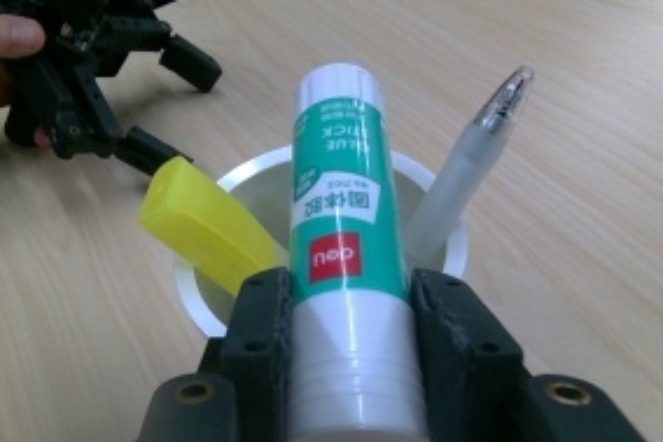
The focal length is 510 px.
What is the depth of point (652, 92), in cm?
31.1
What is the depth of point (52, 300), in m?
0.275
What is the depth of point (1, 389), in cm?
24.6
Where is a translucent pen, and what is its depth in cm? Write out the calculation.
Pixel: (465, 164)
Edges: (411, 260), (527, 67)
Apparent size = sqrt((527 - 411)^2 + (260 - 67)^2) = 225 px
Physical size: about 5.6 cm
Depth = focal length * physical size / apparent size = 510 * 5.6 / 225 = 12.7 cm
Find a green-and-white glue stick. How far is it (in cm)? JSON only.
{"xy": [342, 211], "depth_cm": 10.7}
